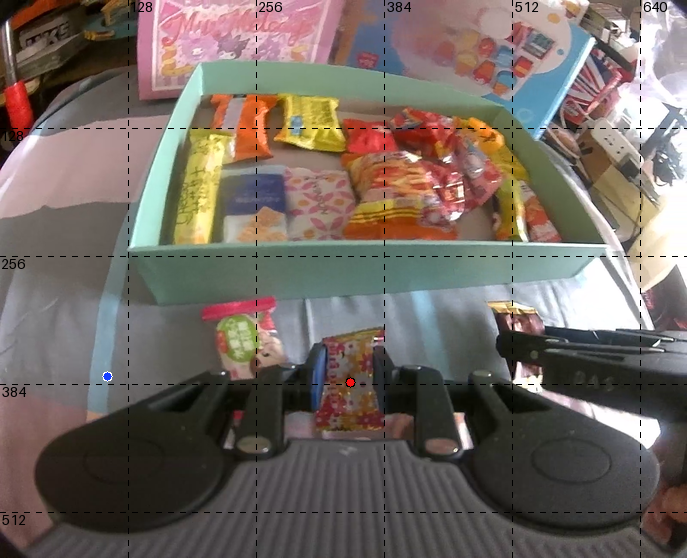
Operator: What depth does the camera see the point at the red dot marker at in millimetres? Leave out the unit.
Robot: 133
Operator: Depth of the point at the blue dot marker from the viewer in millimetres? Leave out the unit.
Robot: 142
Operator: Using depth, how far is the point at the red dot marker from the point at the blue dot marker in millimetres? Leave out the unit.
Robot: 142
